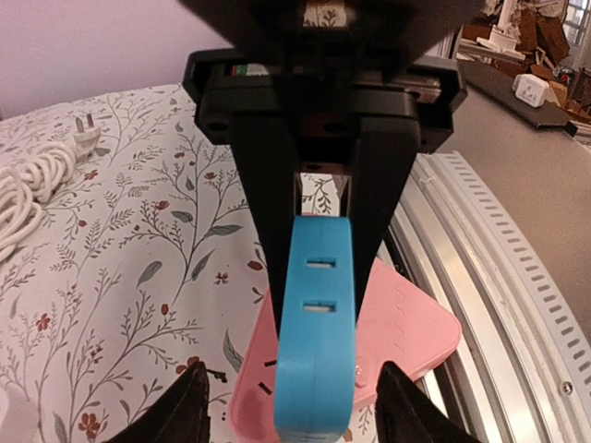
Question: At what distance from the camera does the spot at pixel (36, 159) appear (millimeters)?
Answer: I'd say 248 millimeters.

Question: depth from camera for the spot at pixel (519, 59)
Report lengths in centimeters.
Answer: Roughly 86.2 centimeters from the viewpoint.

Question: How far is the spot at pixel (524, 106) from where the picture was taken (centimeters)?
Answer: It's roughly 48.4 centimeters from the lens.

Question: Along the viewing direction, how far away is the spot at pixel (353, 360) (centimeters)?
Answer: 6.1 centimeters from the camera.

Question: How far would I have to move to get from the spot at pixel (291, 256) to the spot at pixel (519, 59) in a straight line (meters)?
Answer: My estimate is 1.297 meters.

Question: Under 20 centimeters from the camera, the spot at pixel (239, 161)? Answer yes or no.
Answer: yes

